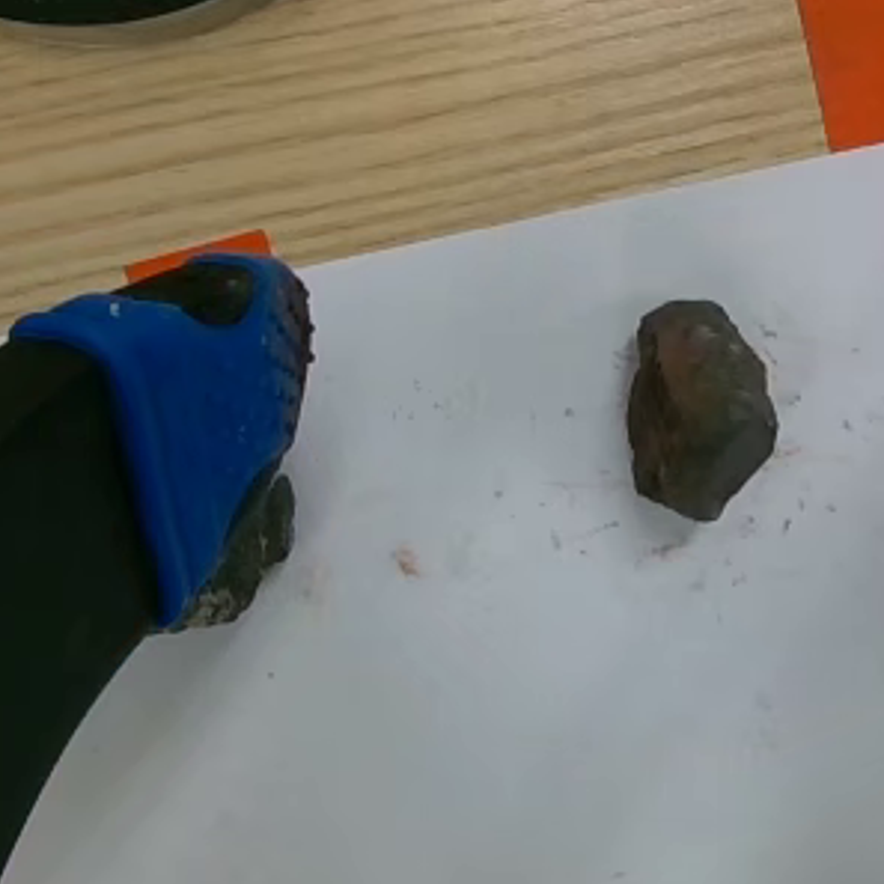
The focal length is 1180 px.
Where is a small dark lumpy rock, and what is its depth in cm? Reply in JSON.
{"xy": [703, 409], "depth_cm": 15.0}
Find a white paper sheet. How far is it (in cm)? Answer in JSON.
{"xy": [825, 754], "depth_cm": 17.2}
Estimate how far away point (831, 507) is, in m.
0.172
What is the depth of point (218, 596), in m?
0.145
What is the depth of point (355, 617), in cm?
16.4
